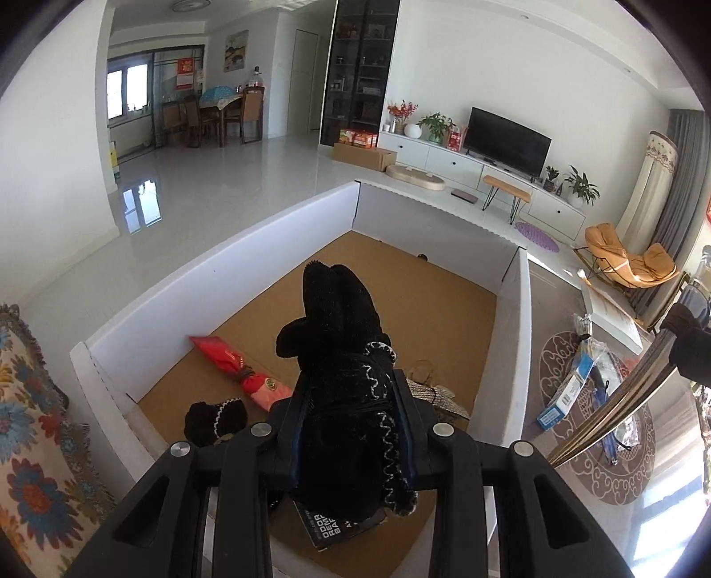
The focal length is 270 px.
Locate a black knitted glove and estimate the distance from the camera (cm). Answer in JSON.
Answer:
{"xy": [342, 355], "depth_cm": 10.1}

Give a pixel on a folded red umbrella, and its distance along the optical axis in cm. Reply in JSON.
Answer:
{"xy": [240, 371], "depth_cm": 25.1}

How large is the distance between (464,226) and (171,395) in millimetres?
455

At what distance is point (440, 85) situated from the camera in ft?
6.900

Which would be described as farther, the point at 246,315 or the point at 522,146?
the point at 522,146

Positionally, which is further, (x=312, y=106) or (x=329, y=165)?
(x=312, y=106)

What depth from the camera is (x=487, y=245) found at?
385 millimetres

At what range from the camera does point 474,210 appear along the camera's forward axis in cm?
220.0

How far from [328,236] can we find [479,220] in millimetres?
2059

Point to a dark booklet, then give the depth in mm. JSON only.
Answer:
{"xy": [329, 526], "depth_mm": 147}

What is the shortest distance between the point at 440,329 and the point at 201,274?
0.296 m

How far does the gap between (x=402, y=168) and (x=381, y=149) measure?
1.086 ft

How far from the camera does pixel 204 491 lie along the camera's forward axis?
61mm

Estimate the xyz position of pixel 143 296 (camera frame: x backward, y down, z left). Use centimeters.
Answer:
(-19.9, -1.1, 18.7)

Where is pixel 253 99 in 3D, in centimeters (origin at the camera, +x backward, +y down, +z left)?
(-301.5, -309.5, 141.4)

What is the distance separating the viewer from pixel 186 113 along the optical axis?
3101mm

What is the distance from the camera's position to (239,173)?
8.107 feet

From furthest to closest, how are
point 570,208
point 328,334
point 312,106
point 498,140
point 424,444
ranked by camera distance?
point 312,106 > point 498,140 > point 570,208 > point 328,334 > point 424,444

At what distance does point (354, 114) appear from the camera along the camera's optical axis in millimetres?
2710

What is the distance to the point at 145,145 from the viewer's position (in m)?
3.336

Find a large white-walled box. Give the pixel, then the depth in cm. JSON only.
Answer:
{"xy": [213, 284], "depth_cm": 26.5}
